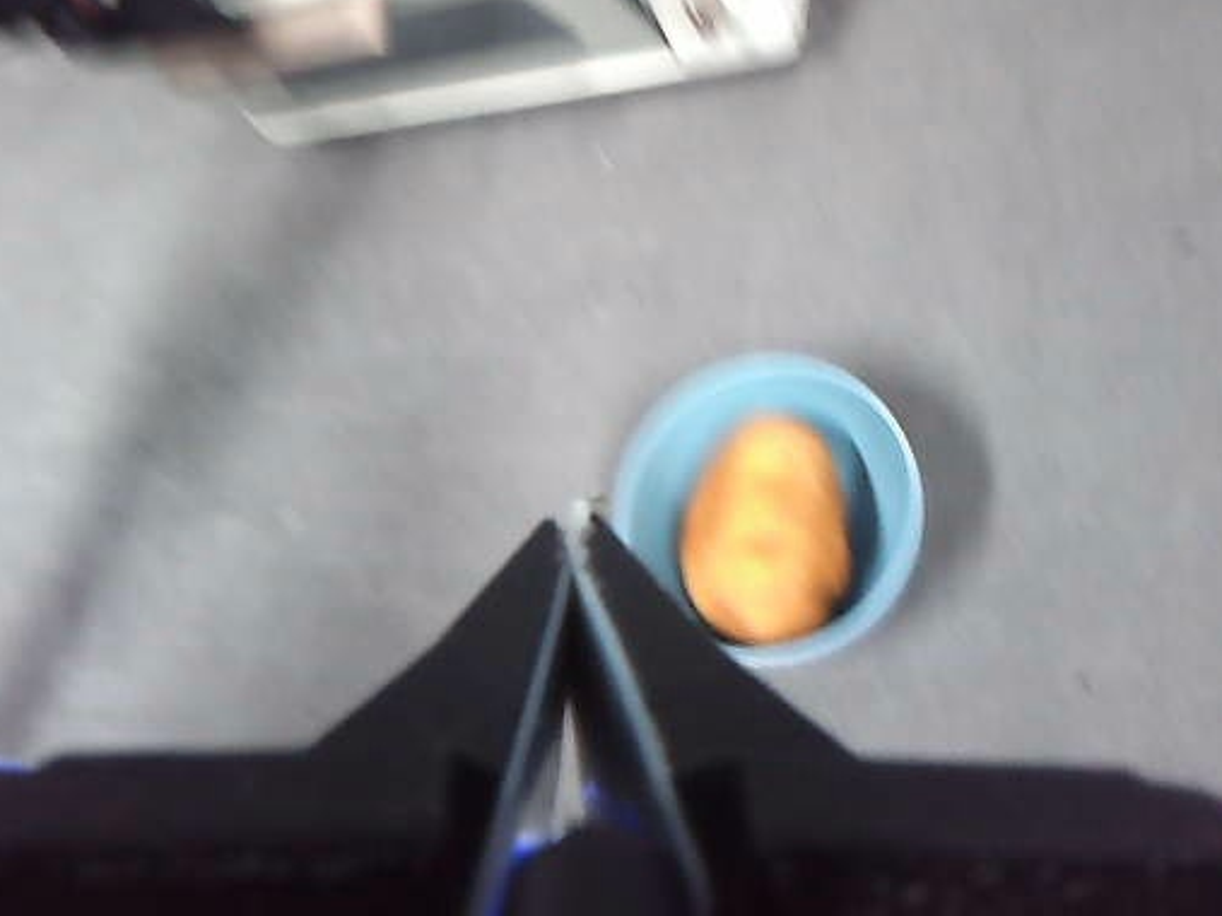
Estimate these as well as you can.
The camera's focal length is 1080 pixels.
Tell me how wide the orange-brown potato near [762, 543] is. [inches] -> 2.5 in
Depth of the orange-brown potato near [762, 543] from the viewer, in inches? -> 16.0 in
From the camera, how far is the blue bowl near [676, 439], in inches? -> 18.3 in
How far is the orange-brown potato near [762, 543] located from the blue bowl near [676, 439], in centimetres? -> 7.2 cm
